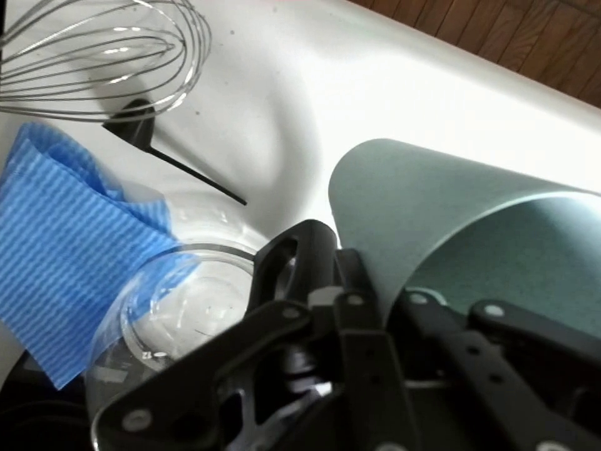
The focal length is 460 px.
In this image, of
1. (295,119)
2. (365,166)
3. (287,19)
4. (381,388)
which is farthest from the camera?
(295,119)

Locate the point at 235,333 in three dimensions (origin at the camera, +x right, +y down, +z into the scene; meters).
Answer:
(-0.016, 0.026, 0.111)

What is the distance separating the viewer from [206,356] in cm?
10.1

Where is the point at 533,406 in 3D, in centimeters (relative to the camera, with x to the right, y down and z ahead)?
(4.0, 3.1, 8.0)

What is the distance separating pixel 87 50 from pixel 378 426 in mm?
316

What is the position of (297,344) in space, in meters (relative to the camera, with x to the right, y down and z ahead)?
(-0.001, 0.030, 0.116)

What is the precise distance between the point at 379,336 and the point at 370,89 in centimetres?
24.4

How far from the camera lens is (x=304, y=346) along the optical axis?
119 mm

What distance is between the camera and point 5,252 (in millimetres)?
369

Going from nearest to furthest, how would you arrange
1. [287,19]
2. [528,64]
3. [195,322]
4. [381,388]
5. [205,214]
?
1. [381,388]
2. [287,19]
3. [205,214]
4. [195,322]
5. [528,64]

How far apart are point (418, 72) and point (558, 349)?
0.242 meters

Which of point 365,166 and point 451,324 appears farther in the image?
point 365,166

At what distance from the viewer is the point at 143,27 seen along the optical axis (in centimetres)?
29.7

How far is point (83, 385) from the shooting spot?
41.1cm

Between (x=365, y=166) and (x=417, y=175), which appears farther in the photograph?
(x=365, y=166)

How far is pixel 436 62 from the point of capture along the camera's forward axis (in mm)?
308

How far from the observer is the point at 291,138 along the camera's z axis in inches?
13.10

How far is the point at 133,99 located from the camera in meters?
0.315

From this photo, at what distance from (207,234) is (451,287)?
21.6 cm

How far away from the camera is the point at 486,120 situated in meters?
0.323

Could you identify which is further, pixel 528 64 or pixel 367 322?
pixel 528 64

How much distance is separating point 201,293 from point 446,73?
0.833 feet

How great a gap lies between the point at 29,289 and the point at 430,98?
1.179 ft
